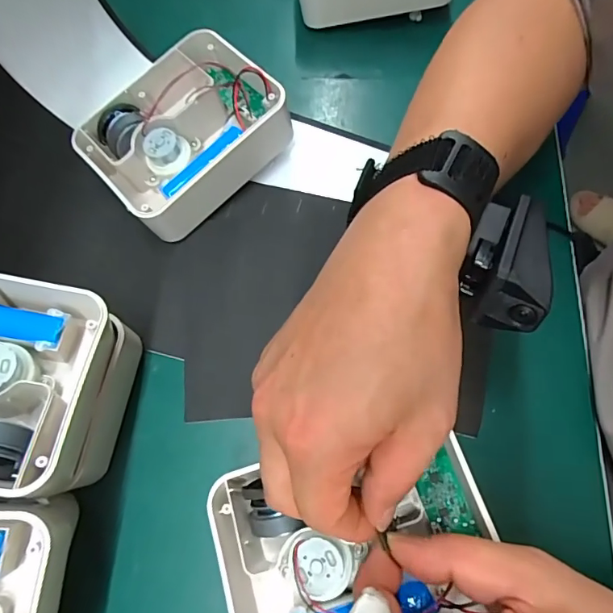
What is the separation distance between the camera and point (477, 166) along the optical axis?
18.9 centimetres

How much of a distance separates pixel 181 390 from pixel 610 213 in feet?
3.700

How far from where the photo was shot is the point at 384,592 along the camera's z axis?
0.186 metres

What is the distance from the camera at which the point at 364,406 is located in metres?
0.157

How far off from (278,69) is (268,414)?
313 millimetres

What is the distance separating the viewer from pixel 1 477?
19.5 cm

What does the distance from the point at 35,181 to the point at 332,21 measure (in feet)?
0.881

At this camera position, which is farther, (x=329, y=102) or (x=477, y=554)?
(x=329, y=102)

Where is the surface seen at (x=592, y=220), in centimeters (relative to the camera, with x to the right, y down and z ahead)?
(66.3, -19.9, 106.6)

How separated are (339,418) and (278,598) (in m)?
0.151

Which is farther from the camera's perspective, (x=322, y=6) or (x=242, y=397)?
(x=322, y=6)

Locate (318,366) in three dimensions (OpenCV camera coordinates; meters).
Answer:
(0.004, 0.022, 0.167)

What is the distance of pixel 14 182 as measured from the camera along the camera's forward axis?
342 mm

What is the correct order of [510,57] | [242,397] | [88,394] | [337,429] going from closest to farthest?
[337,429] < [510,57] < [88,394] < [242,397]

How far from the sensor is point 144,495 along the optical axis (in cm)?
27.0

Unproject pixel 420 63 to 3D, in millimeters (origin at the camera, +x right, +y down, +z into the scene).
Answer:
(93, -199, 376)

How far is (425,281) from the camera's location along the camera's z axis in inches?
6.68

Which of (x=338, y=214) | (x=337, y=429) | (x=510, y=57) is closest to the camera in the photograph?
(x=337, y=429)

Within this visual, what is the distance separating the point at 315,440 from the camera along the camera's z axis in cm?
15.8

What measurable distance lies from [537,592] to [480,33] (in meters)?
0.252

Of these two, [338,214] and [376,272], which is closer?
[376,272]

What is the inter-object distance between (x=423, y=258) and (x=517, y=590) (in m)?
0.126

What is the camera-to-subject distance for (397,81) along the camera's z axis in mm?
370
